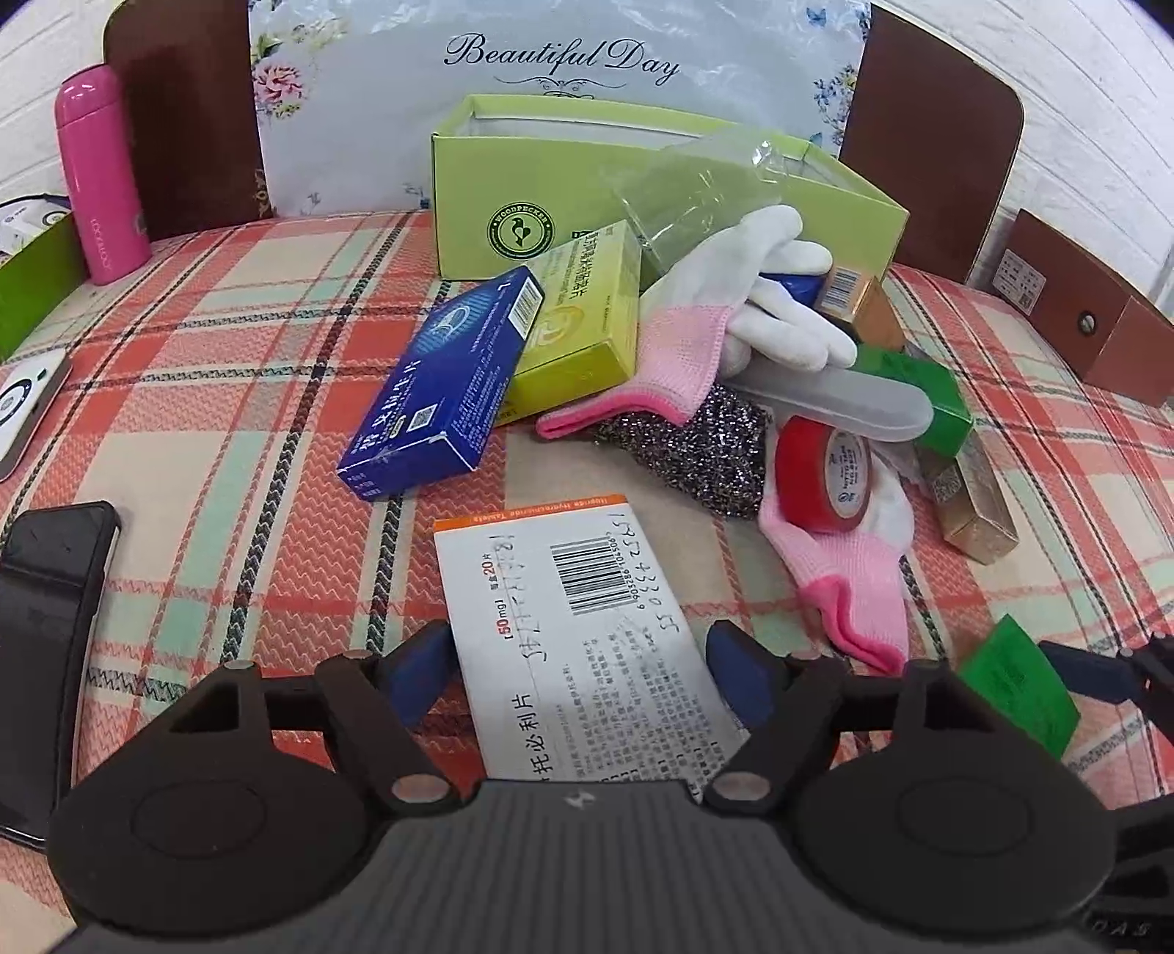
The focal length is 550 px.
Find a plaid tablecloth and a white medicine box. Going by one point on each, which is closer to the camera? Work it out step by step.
Plaid tablecloth: at (219, 410), depth ≈ 21.1 cm
White medicine box: at (573, 624), depth ≈ 13.8 cm
Comparison: 13.8 < 21.1
Answer: white medicine box
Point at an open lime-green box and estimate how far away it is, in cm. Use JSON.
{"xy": [513, 183], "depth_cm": 24.5}
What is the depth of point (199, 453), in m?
0.194
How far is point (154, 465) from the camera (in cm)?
18.7
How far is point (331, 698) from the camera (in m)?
0.080
